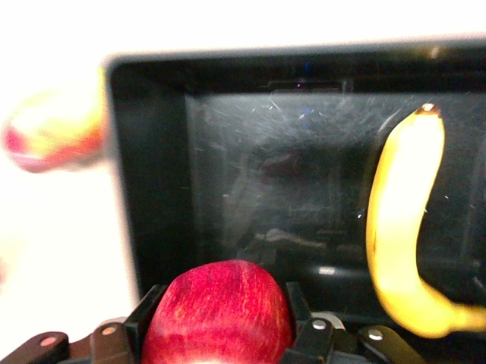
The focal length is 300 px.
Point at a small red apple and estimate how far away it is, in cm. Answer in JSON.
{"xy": [222, 314], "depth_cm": 11.8}
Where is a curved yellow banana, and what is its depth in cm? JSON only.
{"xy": [411, 157], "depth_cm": 19.7}
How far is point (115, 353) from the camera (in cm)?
9.2
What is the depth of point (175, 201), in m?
0.239
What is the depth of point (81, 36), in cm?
25.3
